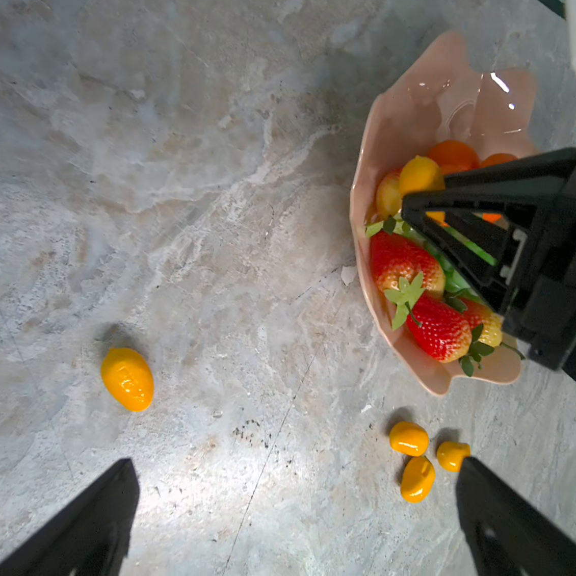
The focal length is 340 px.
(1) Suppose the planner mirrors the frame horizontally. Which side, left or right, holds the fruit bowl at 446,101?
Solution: left
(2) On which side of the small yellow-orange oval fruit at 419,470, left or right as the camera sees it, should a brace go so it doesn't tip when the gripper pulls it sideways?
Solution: left
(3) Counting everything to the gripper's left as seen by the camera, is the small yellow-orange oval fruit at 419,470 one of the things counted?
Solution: no
